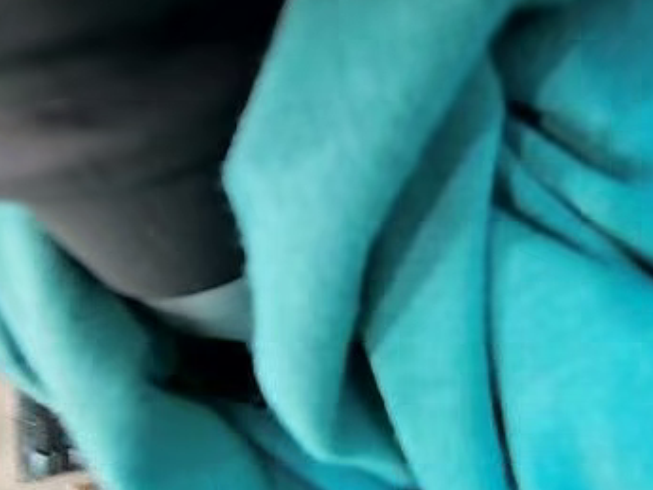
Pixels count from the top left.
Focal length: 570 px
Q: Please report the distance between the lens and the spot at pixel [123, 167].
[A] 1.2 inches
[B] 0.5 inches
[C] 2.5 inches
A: [C]
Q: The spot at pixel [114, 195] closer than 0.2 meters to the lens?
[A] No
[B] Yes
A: [B]
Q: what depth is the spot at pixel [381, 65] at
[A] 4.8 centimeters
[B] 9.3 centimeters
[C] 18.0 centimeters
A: [A]
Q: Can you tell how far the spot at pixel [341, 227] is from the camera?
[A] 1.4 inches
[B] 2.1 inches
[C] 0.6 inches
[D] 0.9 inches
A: [B]
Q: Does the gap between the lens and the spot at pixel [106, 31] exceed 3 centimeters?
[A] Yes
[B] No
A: [A]
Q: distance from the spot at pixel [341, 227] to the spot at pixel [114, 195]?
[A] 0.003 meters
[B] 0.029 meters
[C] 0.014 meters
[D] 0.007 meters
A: [B]
